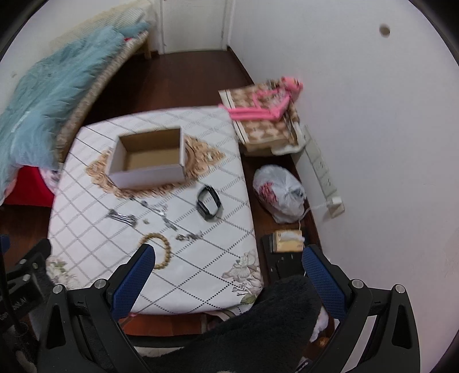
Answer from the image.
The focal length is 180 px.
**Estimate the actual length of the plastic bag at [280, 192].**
32.5 cm.

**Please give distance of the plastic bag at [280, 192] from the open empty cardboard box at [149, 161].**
51.9 cm.

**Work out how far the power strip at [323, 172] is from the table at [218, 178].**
50.7 cm.

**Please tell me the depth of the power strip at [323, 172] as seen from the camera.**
68.0 cm.

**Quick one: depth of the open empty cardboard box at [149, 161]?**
41.7 cm.

